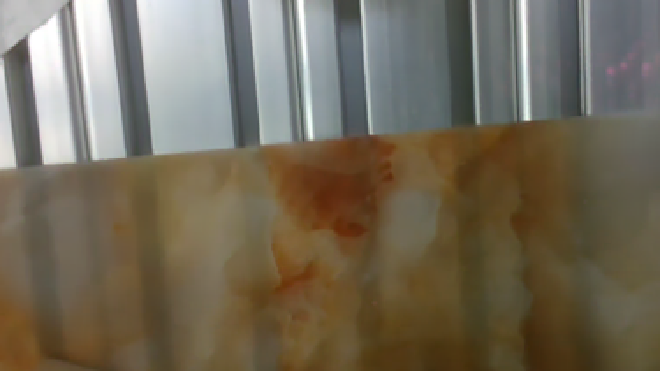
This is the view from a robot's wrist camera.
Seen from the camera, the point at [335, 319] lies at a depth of 29.9 centimetres.
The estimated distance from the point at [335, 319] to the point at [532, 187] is 8.8 centimetres.
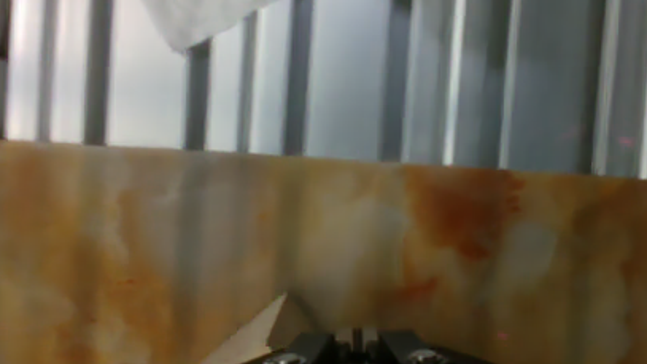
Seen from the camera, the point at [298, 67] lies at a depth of 28.9 centimetres.
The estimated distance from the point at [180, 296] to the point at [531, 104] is 16.2 centimetres.
